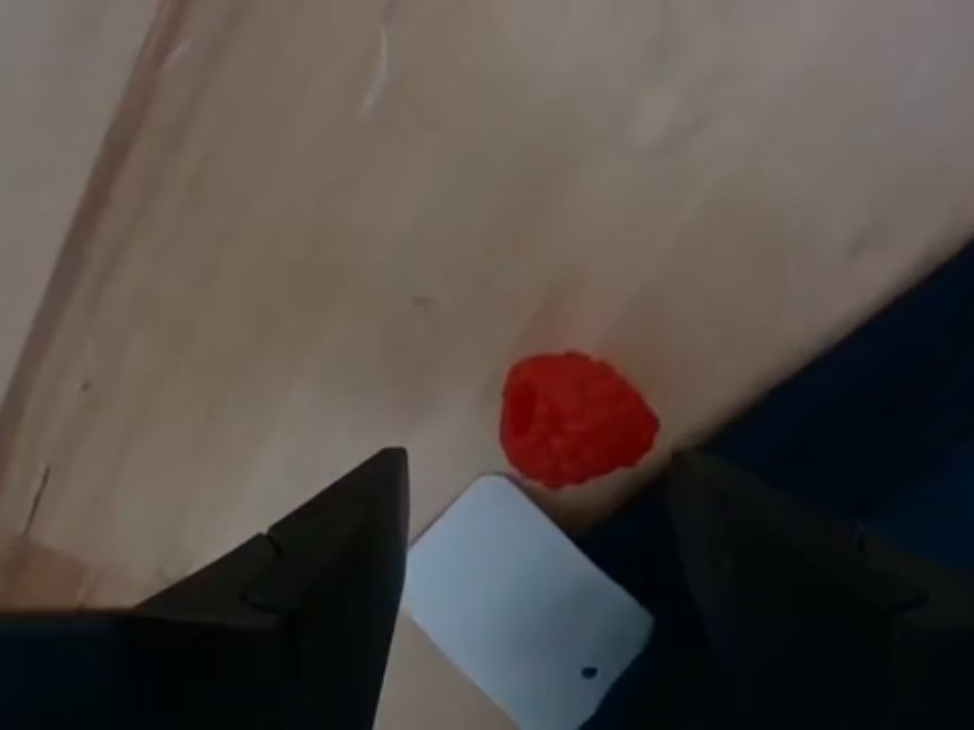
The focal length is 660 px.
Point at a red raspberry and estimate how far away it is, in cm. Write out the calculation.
Position in the image: (579, 422)
Opposite edges: (499, 438), (638, 392)
Size in pixels = √((638 - 499)² + (438 - 392)²) = 146 px
Physical size ≈ 2.7 cm
Depth = focal length × physical size / size in pixels = 660 × 2.7 / 146 = 12.2 cm
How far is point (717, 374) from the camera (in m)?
0.128
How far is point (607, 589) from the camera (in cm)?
13.1
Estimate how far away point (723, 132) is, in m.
0.114
